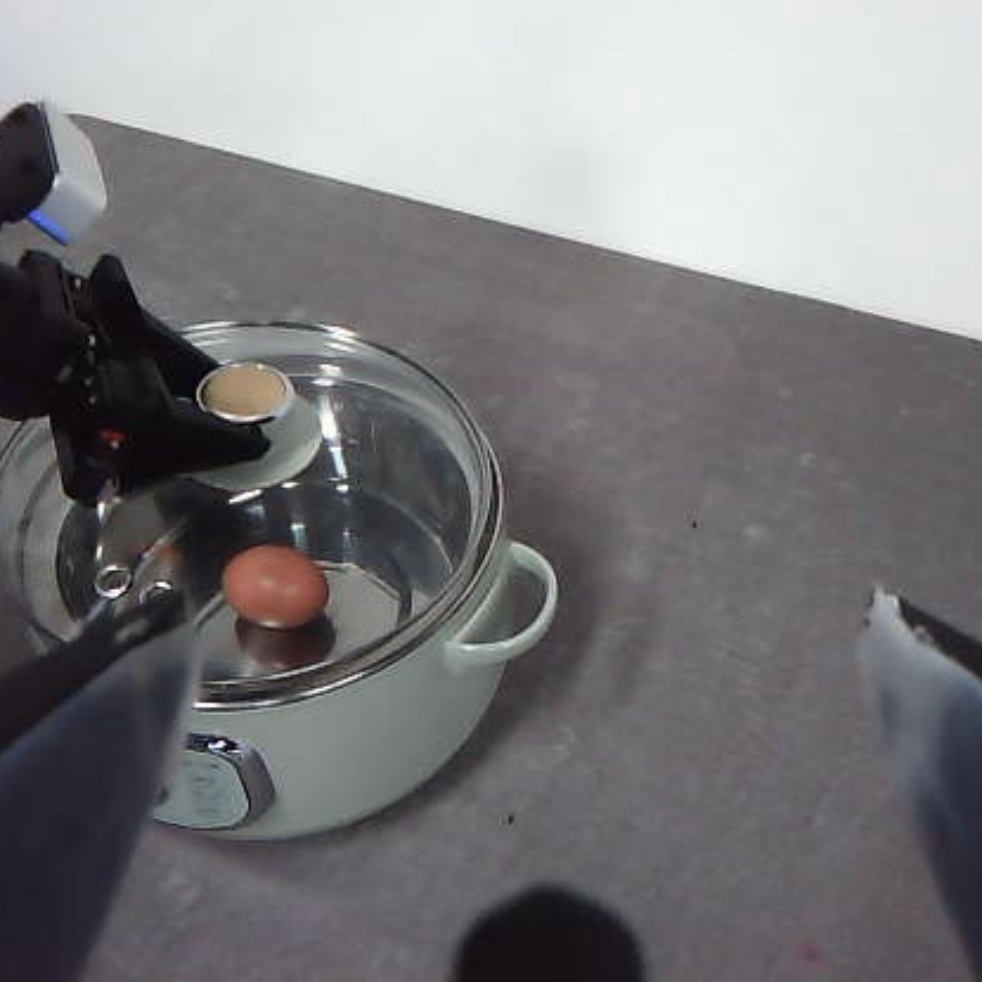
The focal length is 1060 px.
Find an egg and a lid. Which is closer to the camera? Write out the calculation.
Egg: pixel (273, 585), depth ≈ 55.6 cm
Lid: pixel (396, 507), depth ≈ 62.8 cm
Compare the depths: 55.6 < 62.8
Closer: egg
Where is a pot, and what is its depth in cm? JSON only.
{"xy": [327, 720], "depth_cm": 46.7}
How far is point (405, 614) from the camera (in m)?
0.61
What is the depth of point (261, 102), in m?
0.99
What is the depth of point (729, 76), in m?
0.81
